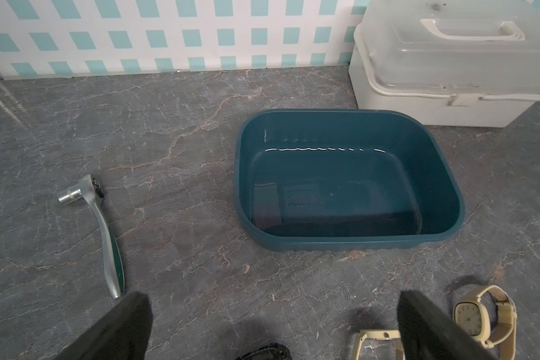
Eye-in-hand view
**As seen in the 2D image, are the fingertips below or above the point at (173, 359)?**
The fingertips appear above the point at (173, 359) in the 2D image.

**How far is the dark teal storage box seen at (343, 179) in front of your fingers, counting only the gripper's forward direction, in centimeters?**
Something like 24.6 centimeters.

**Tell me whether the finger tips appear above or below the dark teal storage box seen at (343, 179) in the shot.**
The finger tips appear below the dark teal storage box seen at (343, 179) in the shot.

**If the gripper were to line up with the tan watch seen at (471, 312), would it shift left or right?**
Right, judging by the image.

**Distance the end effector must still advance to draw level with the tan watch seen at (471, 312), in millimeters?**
Looks like 107 millimeters.

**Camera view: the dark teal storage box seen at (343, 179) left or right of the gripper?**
Going by the photo, right.

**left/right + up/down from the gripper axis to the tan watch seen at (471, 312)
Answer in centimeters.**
The in-plane displacement from the gripper axis to the tan watch seen at (471, 312) amounts to 20.1 centimeters to the right and 15.9 centimeters down.

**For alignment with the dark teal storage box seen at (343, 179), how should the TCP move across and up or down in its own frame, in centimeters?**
Shift 10.0 centimeters to the right and 9.7 centimeters down.

